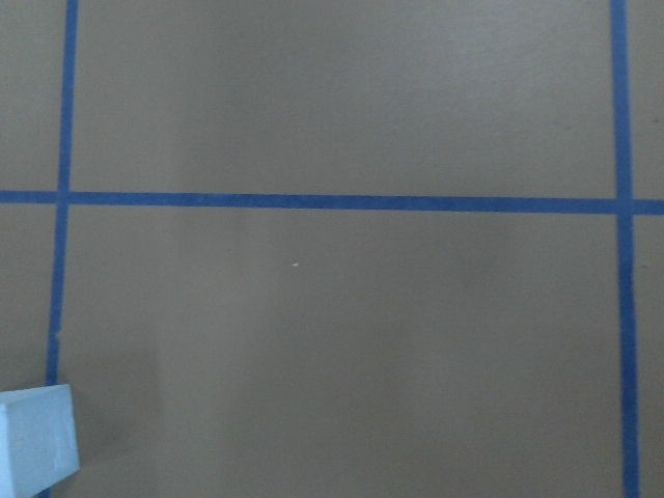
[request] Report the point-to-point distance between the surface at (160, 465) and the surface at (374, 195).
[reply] Approximately 24.1 cm
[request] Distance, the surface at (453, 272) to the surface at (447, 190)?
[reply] Approximately 5.5 cm
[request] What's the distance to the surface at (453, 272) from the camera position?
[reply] Approximately 31.9 cm
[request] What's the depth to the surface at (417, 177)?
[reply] Approximately 32.6 cm
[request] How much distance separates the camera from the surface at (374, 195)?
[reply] Approximately 33.0 cm
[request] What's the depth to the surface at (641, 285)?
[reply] Approximately 30.3 cm
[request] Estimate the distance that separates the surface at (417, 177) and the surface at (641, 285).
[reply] Approximately 15.7 cm
